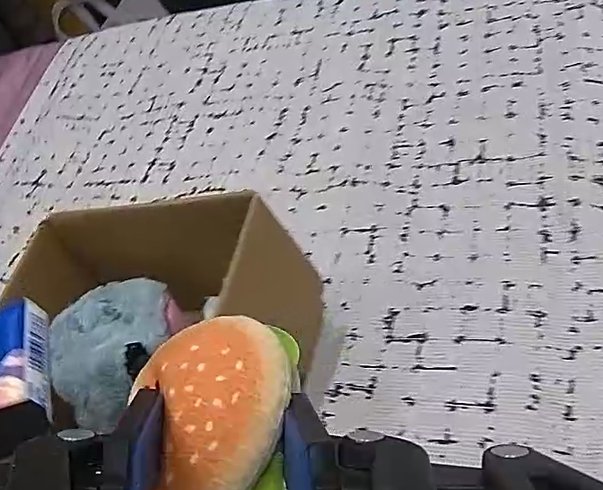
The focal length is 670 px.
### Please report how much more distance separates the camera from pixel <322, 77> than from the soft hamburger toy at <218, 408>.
431 mm

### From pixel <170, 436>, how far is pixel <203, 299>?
274 mm

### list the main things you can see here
burger plush, fluffy blue-grey toy, open cardboard box, blue and white package, patterned cloth, gripper

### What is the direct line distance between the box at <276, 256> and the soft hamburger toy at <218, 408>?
192 mm

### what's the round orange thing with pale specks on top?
a plush burger

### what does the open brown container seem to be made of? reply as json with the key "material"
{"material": "cardboard"}

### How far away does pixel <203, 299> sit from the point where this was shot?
399 mm

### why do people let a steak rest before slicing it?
resting helps the meat hold on to its juices so less runs out when you cut it.

